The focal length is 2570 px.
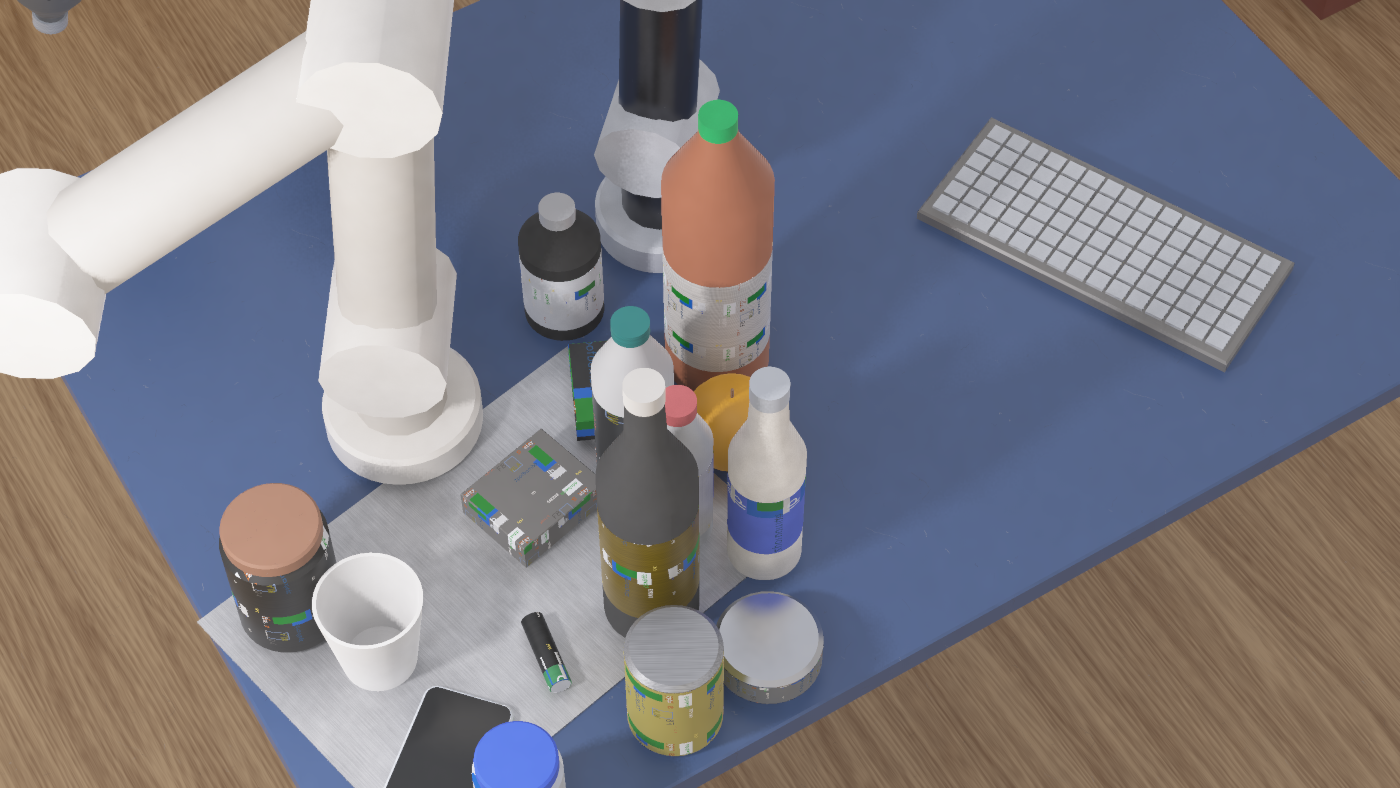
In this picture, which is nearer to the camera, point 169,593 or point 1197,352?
point 1197,352

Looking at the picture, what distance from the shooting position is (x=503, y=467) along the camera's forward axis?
6.804 feet

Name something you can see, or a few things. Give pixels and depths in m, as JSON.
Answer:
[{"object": "keyboard", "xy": [1107, 243], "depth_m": 2.221}]

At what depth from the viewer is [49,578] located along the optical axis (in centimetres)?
296.4

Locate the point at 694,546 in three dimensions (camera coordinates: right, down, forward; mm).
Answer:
(-4, 115, 1934)

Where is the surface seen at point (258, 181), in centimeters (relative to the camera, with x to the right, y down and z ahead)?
(-30.0, -14.5, 174.6)

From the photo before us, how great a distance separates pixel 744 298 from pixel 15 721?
1.223 m

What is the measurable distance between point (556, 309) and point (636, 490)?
339 millimetres

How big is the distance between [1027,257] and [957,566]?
311 millimetres

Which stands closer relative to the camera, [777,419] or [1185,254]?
[777,419]

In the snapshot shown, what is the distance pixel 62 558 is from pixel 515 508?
1105mm

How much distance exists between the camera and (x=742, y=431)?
1.926 metres

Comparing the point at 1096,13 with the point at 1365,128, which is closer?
the point at 1096,13

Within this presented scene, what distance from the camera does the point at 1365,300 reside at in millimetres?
2206

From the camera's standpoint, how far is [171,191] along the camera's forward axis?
1.730 meters

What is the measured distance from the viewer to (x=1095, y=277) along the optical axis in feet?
7.218

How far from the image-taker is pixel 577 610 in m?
2.032

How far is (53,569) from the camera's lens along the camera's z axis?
116.96 inches
